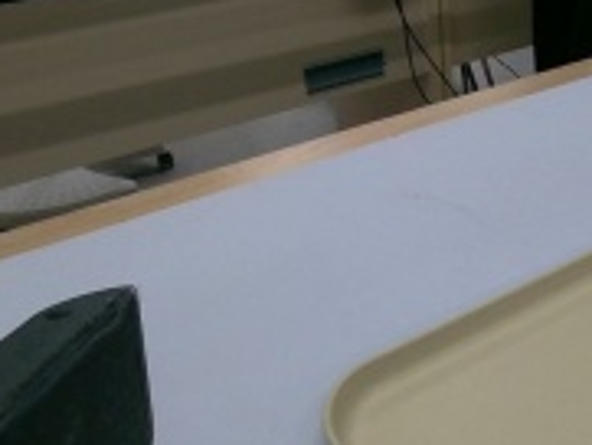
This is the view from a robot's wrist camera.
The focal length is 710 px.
Query: Along the camera's viewing axis, how much farther is the point at (502, 355) than the point at (11, 417), in millimeters? Format: JSON
Result: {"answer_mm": 202}
Query: Along the camera's viewing axis, how much farther is the point at (178, 312) than the point at (34, 400), in millimeters? Format: JSON
Result: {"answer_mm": 272}
Query: Along the camera's viewing axis, how much farther is the point at (335, 106) than the point at (76, 106), in millimeters? Format: JSON
Result: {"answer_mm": 246}
Query: Find the depth of the point at (547, 57). Answer in millimeters. Format: JSON
Result: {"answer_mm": 1550}
Query: How far is it from the point at (11, 417) over to the point at (76, 106), in millimeters? Format: JSON
Result: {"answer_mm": 1402}
